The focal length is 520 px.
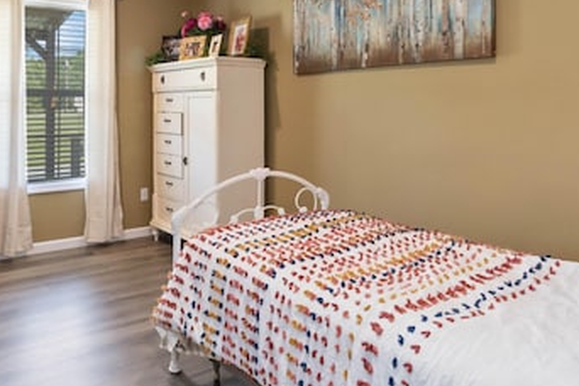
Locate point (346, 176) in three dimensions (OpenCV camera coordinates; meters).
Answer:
(0.38, -0.12, 3.60)

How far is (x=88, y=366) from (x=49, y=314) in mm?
742

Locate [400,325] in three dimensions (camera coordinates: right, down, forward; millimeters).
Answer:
(307, 367, 1544)

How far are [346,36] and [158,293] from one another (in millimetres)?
2119

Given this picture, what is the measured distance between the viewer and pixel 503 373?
131 cm

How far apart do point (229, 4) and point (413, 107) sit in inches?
84.9

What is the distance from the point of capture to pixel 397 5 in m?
3.04

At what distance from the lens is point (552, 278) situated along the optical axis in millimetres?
1959

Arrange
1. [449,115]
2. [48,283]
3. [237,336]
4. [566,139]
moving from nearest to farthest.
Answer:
[237,336], [566,139], [449,115], [48,283]

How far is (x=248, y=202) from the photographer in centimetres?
413

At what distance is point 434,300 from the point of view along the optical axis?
1718mm

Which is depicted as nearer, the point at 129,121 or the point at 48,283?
the point at 48,283

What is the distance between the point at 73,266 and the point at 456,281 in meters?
3.08

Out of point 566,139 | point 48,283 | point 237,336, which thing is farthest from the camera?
point 48,283

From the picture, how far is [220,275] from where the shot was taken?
2.10 metres

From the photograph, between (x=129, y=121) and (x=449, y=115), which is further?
(x=129, y=121)

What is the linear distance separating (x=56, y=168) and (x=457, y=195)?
10.8 ft

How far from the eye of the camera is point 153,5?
4.59m

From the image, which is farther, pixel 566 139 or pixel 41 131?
pixel 41 131

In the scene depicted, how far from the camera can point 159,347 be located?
2.76m

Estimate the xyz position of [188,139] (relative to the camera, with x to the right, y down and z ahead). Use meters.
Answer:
(-0.83, -0.44, 4.15)

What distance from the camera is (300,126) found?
154 inches

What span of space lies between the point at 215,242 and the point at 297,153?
6.02 ft
